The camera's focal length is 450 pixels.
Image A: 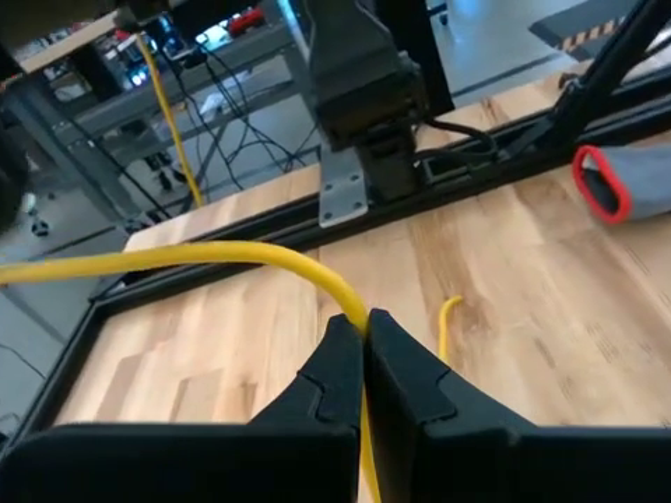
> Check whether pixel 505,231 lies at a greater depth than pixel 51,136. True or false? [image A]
false
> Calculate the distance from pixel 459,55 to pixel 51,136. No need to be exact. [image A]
7 feet
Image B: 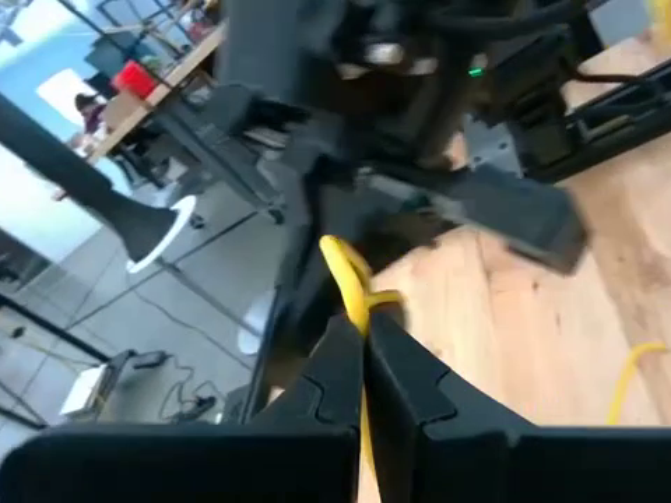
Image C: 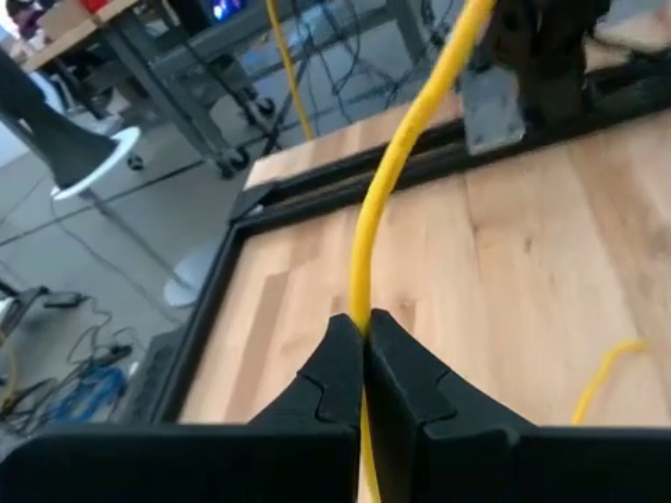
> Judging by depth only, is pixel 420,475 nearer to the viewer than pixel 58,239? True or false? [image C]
true
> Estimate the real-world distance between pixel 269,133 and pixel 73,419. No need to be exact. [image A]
7 feet
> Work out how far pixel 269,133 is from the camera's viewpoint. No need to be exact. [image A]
8 feet
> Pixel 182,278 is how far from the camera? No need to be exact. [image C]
7 feet
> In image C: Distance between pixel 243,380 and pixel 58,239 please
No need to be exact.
11 feet
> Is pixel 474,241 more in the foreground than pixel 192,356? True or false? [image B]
true
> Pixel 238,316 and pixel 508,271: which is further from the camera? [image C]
pixel 238,316
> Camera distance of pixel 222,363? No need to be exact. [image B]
7 feet
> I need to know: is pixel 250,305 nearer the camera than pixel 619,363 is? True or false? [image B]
false
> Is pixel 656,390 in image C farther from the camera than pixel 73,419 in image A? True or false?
false
